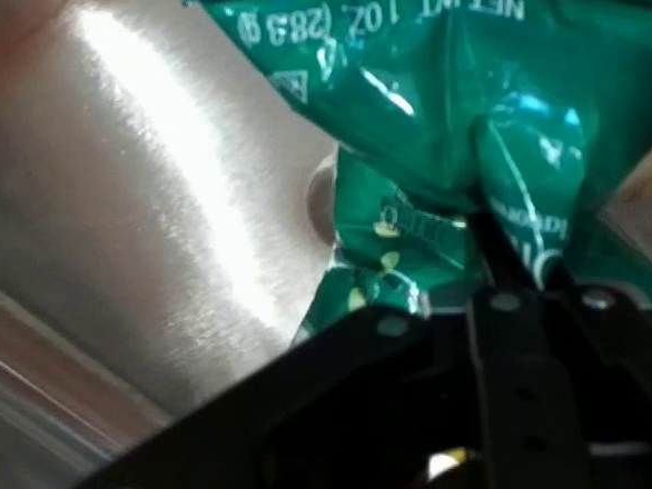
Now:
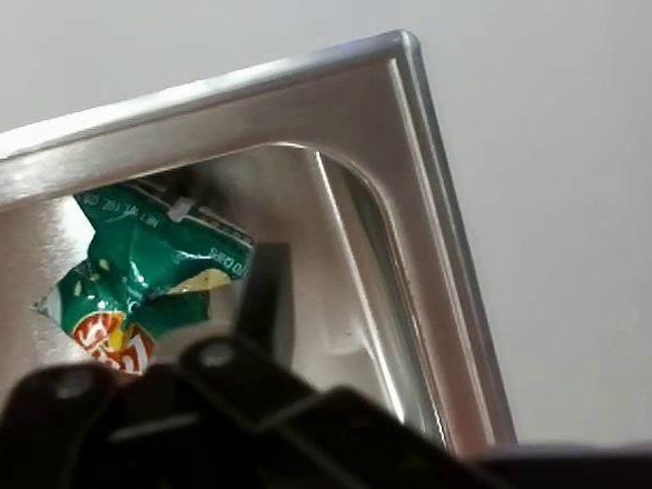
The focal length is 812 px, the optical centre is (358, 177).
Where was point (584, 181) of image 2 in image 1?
out of view
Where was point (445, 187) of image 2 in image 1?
out of view
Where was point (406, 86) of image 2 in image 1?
out of view
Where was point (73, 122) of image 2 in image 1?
out of view
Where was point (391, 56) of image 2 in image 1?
out of view
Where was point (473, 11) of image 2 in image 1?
out of view
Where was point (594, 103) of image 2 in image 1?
out of view
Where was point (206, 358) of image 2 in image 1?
on the gripper
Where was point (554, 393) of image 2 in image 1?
out of view
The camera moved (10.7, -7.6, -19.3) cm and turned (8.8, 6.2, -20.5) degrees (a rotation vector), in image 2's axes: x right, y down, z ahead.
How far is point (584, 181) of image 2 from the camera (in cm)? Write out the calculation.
Match in image 1: out of view, so can't triangulate
Depth ≈ 36.0 cm
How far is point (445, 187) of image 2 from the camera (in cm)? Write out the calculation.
Match in image 1: out of view, so can't triangulate
Depth ≈ 36.2 cm
